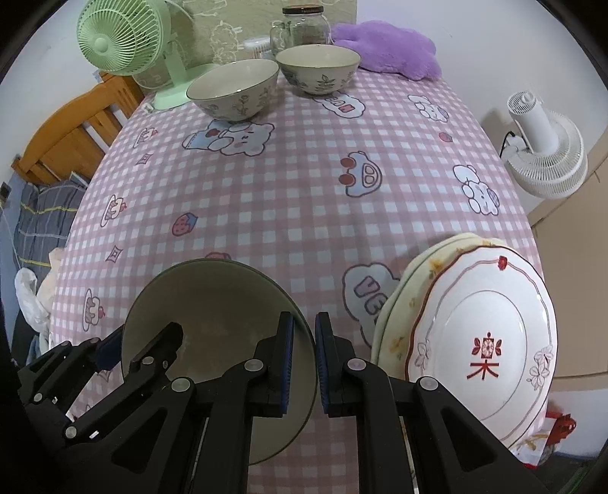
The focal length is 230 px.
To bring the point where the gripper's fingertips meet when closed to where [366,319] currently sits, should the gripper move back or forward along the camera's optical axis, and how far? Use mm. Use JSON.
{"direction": "forward", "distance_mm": 55}

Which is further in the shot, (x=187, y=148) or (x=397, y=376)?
(x=187, y=148)

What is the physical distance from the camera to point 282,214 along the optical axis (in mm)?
223

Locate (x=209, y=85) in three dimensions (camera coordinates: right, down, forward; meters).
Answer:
(-0.133, -0.251, 0.248)

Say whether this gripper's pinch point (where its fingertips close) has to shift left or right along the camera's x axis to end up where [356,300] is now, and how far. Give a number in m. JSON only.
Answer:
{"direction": "right", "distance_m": 0.044}

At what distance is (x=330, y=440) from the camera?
0.489 feet

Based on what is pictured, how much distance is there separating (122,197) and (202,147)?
13.9 centimetres

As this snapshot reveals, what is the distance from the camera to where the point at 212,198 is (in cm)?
23.5

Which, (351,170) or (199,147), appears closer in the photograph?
(351,170)

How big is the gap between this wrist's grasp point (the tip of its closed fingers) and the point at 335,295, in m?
0.07

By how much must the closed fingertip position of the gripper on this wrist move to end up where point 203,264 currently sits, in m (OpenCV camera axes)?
(-0.061, -0.034, 0.002)

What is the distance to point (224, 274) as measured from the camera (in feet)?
0.44

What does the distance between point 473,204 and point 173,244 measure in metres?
0.34

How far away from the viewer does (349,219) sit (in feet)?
0.71

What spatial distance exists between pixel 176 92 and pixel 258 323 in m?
0.46

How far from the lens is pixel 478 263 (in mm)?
143

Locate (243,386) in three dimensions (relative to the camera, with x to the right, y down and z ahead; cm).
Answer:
(-1.9, 4.1, 6.6)

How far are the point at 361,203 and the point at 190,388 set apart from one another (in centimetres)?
21.1

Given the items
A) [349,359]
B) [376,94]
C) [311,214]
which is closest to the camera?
[349,359]

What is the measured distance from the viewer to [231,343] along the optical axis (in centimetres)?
14.9

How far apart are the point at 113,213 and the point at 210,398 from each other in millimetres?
316

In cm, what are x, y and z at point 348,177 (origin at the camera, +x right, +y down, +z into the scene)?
(4.9, -8.8, 23.5)

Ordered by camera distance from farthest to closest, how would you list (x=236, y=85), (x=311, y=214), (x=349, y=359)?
(x=236, y=85)
(x=311, y=214)
(x=349, y=359)

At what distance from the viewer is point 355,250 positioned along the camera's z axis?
0.20 m

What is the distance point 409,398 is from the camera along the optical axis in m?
0.07

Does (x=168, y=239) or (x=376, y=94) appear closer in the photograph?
(x=168, y=239)

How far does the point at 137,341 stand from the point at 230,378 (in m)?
0.10
